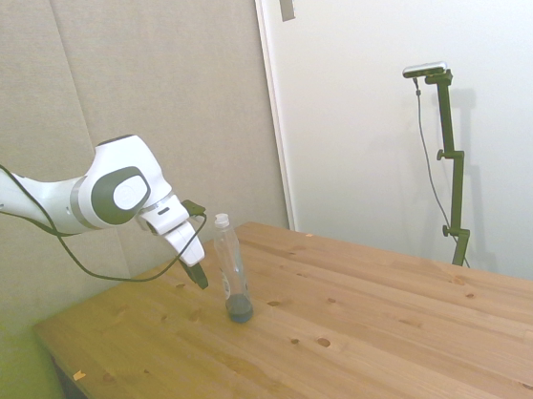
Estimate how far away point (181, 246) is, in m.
0.672
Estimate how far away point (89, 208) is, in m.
0.582
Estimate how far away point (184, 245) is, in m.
0.675
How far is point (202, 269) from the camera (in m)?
0.769
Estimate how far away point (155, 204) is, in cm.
68.9
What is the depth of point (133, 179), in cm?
62.2
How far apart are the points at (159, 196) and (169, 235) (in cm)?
7.8
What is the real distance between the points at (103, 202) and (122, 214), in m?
0.035
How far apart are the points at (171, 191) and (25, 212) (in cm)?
22.6
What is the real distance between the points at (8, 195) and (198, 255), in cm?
30.2
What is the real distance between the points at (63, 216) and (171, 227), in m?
0.167
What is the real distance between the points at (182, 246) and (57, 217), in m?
0.203
